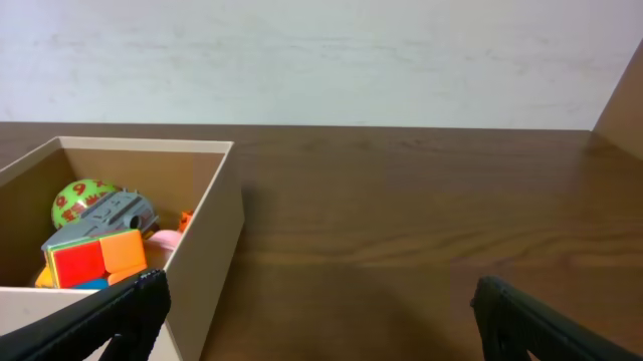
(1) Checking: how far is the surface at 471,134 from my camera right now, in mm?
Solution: 605 mm
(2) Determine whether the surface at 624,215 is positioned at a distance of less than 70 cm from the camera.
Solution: yes
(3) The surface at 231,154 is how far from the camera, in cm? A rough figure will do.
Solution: 32 cm
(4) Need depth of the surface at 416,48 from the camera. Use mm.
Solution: 546 mm
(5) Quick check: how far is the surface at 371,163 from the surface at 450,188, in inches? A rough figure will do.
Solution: 5 in
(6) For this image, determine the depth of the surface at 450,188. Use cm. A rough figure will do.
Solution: 45 cm
